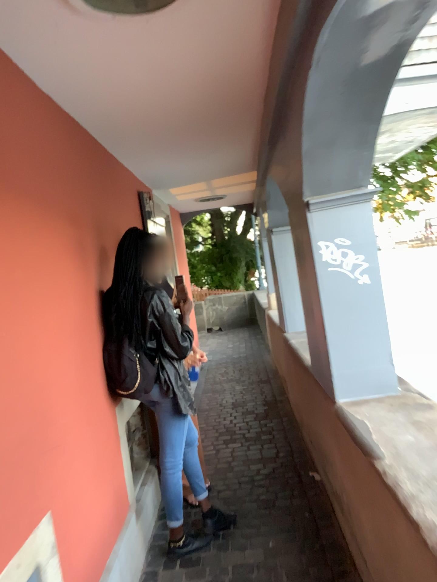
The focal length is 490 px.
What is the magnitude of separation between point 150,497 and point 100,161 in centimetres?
193

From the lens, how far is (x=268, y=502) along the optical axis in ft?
9.20

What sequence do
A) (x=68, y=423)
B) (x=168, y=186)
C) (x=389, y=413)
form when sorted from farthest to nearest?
1. (x=168, y=186)
2. (x=389, y=413)
3. (x=68, y=423)

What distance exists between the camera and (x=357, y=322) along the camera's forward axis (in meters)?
2.16

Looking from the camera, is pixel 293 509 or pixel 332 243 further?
pixel 293 509

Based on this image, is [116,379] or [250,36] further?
[116,379]

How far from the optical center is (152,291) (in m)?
2.25

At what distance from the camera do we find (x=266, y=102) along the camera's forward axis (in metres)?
2.46

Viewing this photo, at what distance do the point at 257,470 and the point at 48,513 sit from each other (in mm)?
2039

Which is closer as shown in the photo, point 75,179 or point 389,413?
point 389,413

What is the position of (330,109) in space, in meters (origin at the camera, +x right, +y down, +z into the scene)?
(0.40, -0.63, 1.74)

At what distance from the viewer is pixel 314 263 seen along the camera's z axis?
82.9 inches

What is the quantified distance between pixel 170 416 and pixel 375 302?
3.59 feet

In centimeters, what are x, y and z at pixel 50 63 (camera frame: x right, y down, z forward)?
(-60, -79, 175)

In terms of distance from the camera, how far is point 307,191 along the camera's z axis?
2.26 meters

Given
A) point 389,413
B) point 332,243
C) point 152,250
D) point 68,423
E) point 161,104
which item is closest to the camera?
point 68,423

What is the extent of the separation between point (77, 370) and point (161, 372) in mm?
490

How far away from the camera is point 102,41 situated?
5.32 ft

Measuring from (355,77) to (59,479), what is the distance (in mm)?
1610

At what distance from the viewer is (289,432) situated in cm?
388

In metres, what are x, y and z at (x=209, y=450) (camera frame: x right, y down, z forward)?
(-0.06, 1.25, 3.68)

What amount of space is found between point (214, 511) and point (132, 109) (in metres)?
2.19

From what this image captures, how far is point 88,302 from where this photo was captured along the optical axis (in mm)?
2154
